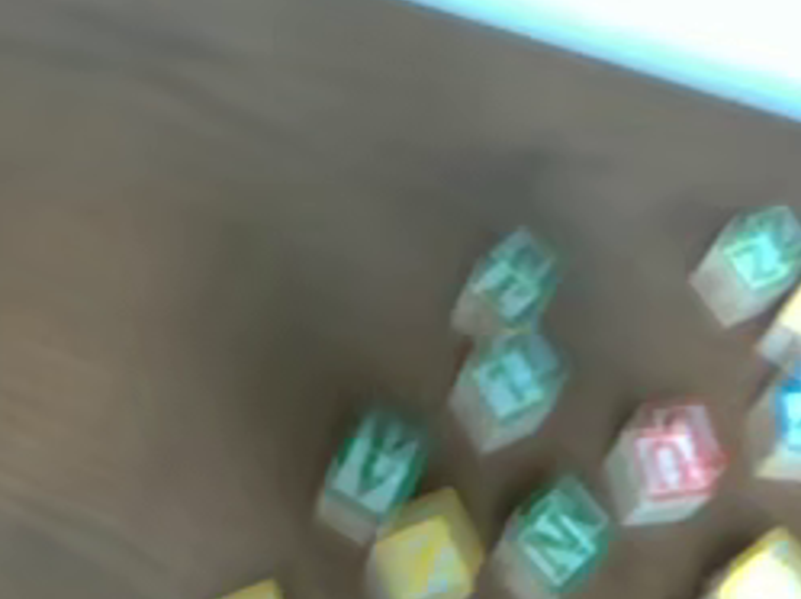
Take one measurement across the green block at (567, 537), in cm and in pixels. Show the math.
Physical size: about 3.2 cm
Edges: (536, 500), (594, 569)
Size in the image = sqrt((594 - 536)^2 + (569 - 500)^2) = 90 px
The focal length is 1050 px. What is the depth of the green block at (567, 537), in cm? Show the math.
Depth = focal length * physical size / size in the image = 1050 * 3.2 / 90 = 37.3 cm
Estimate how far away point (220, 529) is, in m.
0.42
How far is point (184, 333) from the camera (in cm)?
46.7
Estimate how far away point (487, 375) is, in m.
0.43
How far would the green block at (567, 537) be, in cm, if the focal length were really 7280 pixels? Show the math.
Depth = focal length * physical size / size in the image = 7280 * 3.2 / 90 = 258.8 cm
